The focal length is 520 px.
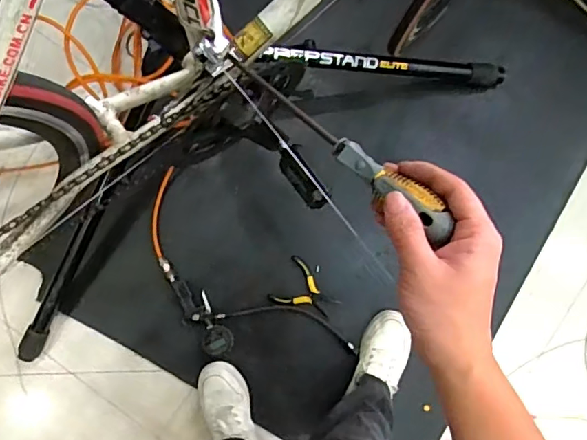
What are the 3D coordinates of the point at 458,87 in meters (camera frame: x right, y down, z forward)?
(0.386, -0.310, 1.218)

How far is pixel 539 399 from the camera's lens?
47.35 inches

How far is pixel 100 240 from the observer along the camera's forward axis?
1234 millimetres

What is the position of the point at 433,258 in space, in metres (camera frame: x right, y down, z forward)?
(0.091, 0.025, 0.336)

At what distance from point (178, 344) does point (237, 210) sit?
340 millimetres

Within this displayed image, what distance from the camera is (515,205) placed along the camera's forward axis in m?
1.185

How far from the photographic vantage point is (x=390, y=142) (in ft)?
4.073

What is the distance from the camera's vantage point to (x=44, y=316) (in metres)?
1.155

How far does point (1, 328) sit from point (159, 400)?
412 mm

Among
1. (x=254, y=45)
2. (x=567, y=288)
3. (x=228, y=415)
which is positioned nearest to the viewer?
(x=254, y=45)

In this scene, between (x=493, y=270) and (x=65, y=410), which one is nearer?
(x=493, y=270)

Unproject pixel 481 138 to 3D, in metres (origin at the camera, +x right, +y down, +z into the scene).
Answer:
(0.435, -0.189, 1.205)

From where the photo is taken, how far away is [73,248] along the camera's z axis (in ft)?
3.706

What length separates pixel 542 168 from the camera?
46.34 inches

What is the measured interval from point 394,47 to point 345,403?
2.171ft

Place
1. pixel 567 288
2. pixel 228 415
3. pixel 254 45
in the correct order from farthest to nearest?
pixel 567 288
pixel 228 415
pixel 254 45

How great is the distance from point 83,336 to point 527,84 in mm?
1188

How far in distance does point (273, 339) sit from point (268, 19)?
0.791 meters

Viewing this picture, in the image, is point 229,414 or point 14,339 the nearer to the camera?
point 229,414

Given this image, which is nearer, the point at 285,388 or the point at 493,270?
the point at 493,270

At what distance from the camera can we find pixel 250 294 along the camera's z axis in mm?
1189

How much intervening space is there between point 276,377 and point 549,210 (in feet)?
2.419

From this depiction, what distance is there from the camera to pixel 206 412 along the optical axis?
43.77 inches
